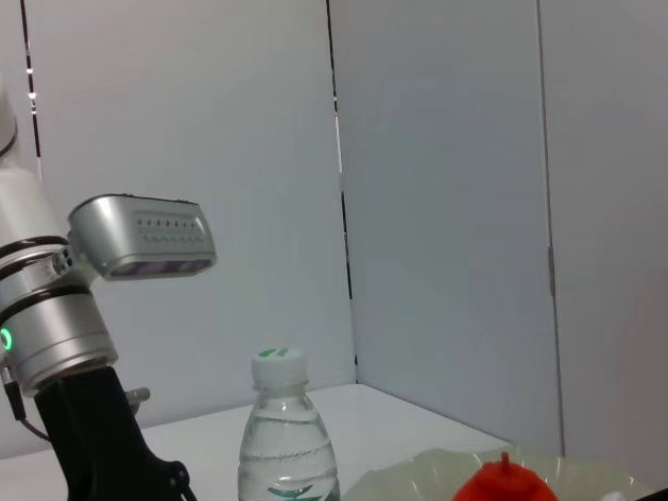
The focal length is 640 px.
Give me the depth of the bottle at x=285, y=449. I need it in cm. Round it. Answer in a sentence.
The camera sees the bottle at x=285, y=449 at a depth of 37 cm.
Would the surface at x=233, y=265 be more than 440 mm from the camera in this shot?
Yes.
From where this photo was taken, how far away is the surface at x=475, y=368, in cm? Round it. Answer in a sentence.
The distance from the camera to the surface at x=475, y=368 is 73 cm.
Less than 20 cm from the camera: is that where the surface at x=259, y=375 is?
No.
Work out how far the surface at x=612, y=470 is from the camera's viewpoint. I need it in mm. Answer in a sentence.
The estimated depth of the surface at x=612, y=470 from the camera is 465 mm.
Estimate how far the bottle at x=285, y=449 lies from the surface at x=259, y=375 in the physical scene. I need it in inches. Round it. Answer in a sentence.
The 3D distance between the surface at x=259, y=375 and the bottle at x=285, y=449 comes to 2 in.
